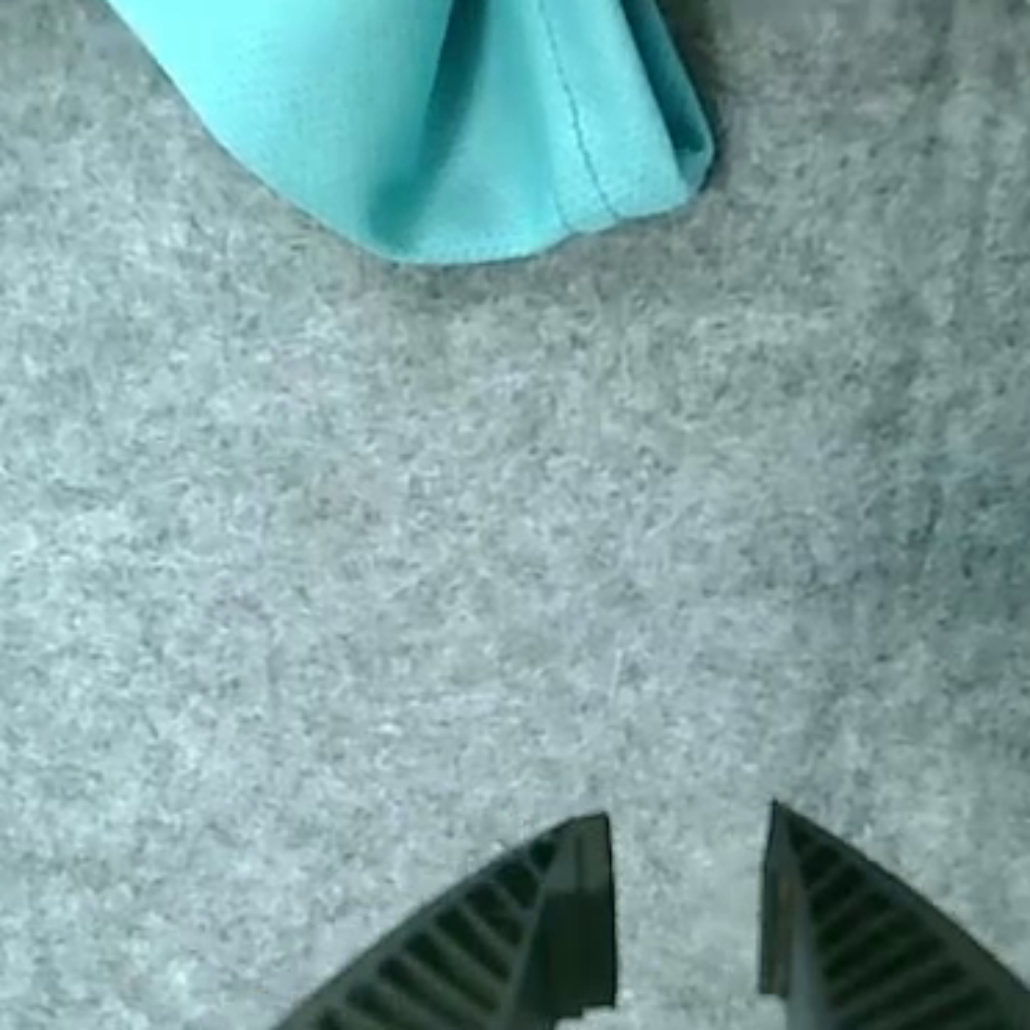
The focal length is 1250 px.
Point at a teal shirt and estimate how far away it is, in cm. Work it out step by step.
Position in the image: (438, 114)
Opposite edges: (200, 120), (707, 120)
Apparent size = 707 - 200 = 507 px
Actual size ≈ 6.1 cm
Depth = focal length * actual size / apparent size = 1250 * 6.1 / 507 = 15.0 cm
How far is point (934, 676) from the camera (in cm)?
16.9
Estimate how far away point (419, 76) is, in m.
0.156
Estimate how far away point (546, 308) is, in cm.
17.1
